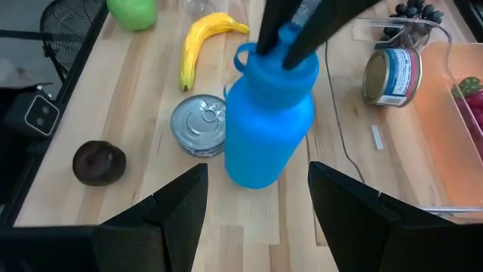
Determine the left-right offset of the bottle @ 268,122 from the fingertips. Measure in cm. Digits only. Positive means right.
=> 0.9
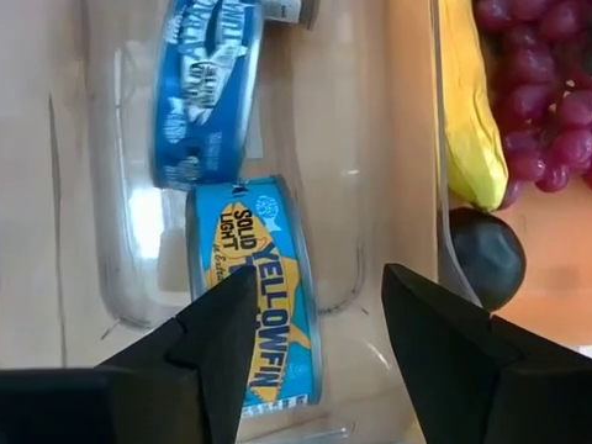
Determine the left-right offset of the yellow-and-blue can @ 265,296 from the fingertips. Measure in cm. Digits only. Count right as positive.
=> -1.7
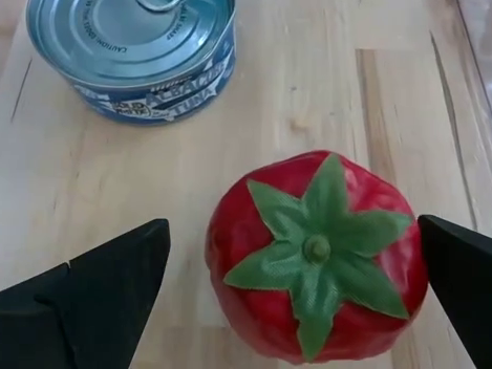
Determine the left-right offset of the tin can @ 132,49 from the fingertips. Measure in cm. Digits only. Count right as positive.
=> -6.6
